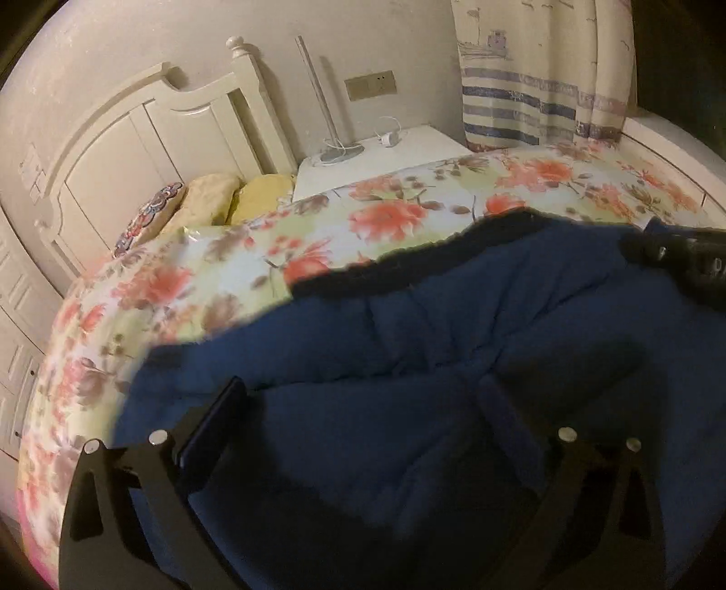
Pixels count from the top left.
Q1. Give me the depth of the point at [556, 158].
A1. 28.1 cm or so.

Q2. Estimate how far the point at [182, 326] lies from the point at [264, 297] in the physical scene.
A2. roughly 10.2 cm

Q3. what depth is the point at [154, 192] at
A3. Estimated at 86.2 cm.

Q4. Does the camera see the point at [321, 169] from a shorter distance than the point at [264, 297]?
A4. no

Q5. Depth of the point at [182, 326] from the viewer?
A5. The depth is 24.4 cm.

